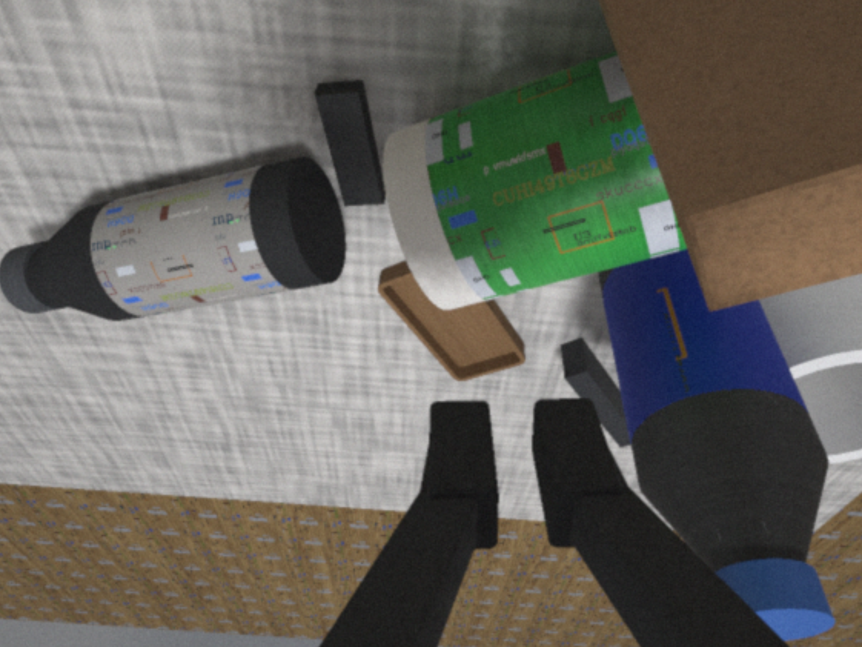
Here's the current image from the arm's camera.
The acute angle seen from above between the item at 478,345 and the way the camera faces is 33°.
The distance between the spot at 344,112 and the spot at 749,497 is 18.2 centimetres.
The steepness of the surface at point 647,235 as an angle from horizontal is 10°.
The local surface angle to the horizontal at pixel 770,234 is 0°.
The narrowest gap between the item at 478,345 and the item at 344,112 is 3.6 centimetres.
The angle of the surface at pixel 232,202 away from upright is 24°.
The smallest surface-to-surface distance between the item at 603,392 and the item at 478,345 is 1.9 centimetres.
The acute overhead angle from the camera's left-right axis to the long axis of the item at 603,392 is 57°.
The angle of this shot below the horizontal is 41°.
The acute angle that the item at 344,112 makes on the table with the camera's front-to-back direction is 10°.
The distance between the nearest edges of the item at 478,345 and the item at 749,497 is 5.0 centimetres.
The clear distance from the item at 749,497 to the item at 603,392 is 3.0 centimetres.
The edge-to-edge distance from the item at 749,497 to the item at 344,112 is 10.1 centimetres.
